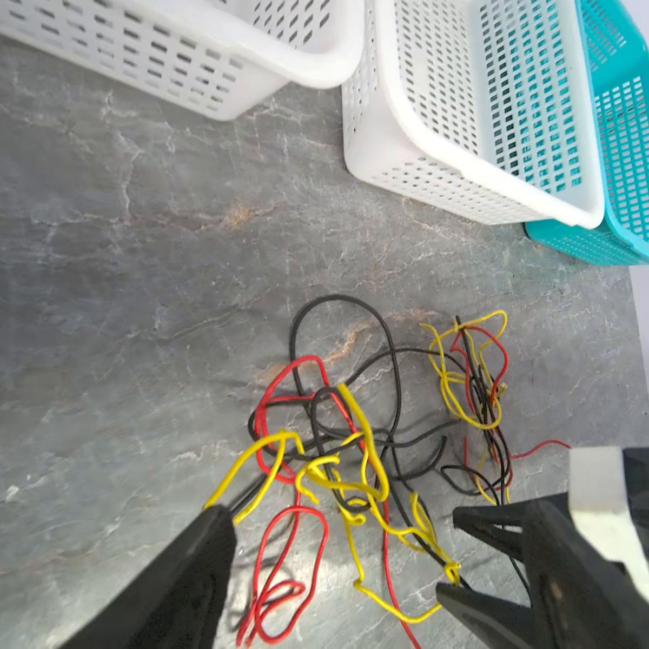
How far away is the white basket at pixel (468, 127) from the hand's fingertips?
41.5 centimetres

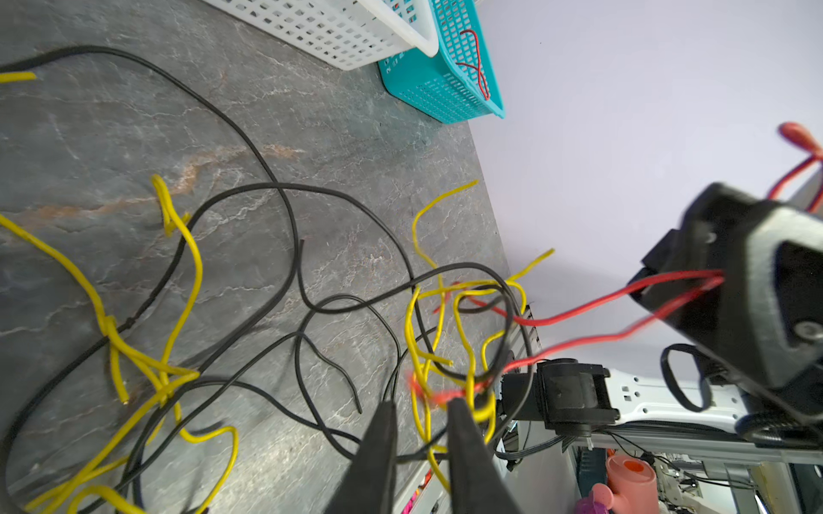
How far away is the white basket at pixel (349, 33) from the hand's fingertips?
29.5 centimetres

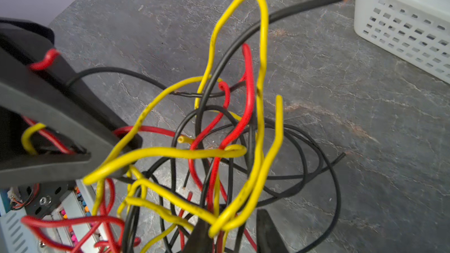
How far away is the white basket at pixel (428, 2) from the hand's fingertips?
19.9 centimetres

